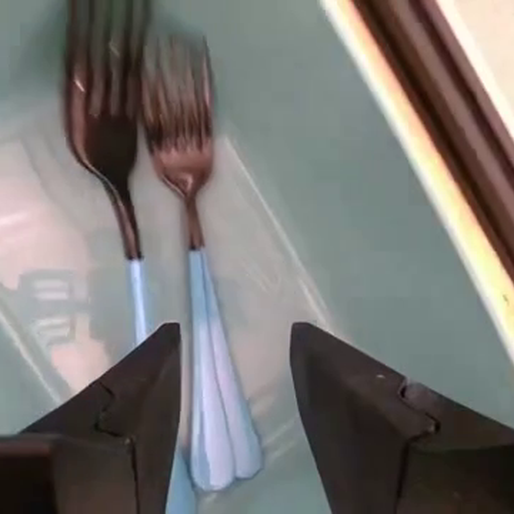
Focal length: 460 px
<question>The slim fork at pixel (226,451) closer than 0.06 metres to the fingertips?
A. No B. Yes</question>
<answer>A.</answer>
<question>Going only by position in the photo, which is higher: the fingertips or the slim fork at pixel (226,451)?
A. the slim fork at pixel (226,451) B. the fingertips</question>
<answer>B.</answer>
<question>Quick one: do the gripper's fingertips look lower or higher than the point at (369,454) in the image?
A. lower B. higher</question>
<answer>B.</answer>
